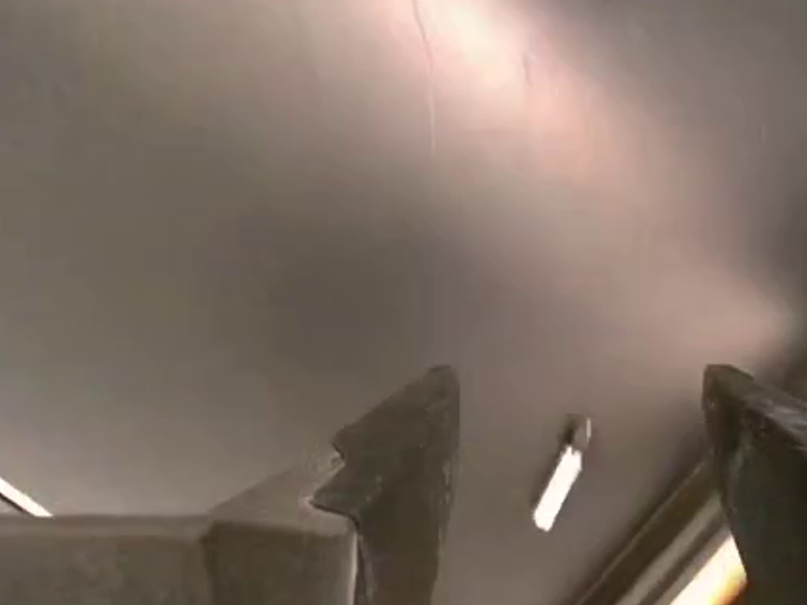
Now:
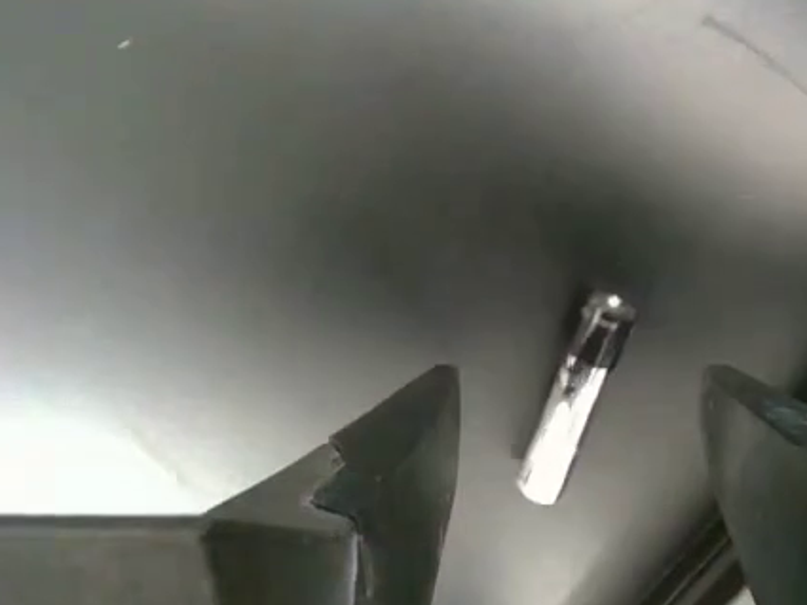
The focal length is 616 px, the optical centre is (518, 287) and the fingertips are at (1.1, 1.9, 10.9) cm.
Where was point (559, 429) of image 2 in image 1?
[558, 481]
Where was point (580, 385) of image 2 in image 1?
[572, 459]
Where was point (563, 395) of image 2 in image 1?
[563, 463]
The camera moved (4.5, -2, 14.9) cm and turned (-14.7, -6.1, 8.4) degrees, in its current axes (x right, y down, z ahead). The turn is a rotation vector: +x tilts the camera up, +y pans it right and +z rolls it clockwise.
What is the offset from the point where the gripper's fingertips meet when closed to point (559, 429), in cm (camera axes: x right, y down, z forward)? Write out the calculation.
Same point in image 1: (558, 481)
Lens distortion: small
Without the rotation = (558, 481) rotated by (14.7, 6.1, -8.4) degrees = (637, 307)
Parallax in y = 307 − 429 = -122 px
Pixels from centre = 307 − 287 = 20 px
Depth = (focal length × move down − pixels from centre × move ahead) / parallax = (616 × (-2) − 20 × 14.9) / (-122) = (-1232 − 298) / (-122) = -1530 / (-122) = 12.5 cm
Right of the camera = (x − centre x) × depth / focal length = (559 − 518) × 12.5 / 616 = 0.8 cm
Down from the camera = (y − centre y) × depth / focal length = (429 − 287) × 12.5 / 616 = 2.9 cm
From the fingertips = (right, down, depth) − fingertips = (0.8, 2.9, 12.5) − (1.1, 1.9, 10.9) = (-0.3, 1.0, 1.6) cm
Between the fingers? maybe
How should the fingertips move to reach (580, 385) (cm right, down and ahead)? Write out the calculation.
Same point in image 1: (572, 459)
Lens distortion: small
Without the rotation = (572, 459) rotated by (14.7, 6.1, -8.4) degrees = (649, 284)
Parallax in y = 284 − 385 = -101 px
Pixels from centre = 284 − 287 = -3 px
Depth = (focal length × move down − pixels from centre × move ahead) / parallax = (616 × (-2) − (-3) × 14.9) / (-101) = (-1232 − (-44.7)) / (-101) = -1187.3 / (-101) = 11.8 cm
Right of the camera = (x − centre x) × depth / focal length = (580 − 518) × 11.8 / 616 = 1.2 cm
Down from the camera = (y − centre y) × depth / focal length = (385 − 287) × 11.8 / 616 = 1.9 cm
From the fingertips = (right, down, depth) − fingertips = (1.2, 1.9, 11.8) − (1.1, 1.9, 10.9) = (0.1, 0.0, 0.9) cm
Between the fingers? maybe
